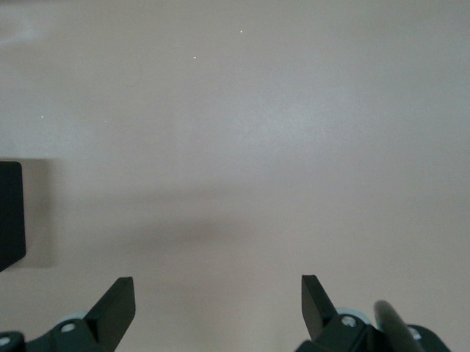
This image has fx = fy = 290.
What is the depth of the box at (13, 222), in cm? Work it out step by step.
Physical span ≈ 22.5 cm
Edge pixels: (13, 161), (13, 264)
Apparent span = 264 - 161 = 103 px
Depth = focal length * physical span / apparent span = 290 * 22.5 / 103 = 63.3 cm
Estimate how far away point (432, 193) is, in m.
0.636
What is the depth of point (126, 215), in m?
0.650
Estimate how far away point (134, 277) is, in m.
0.662
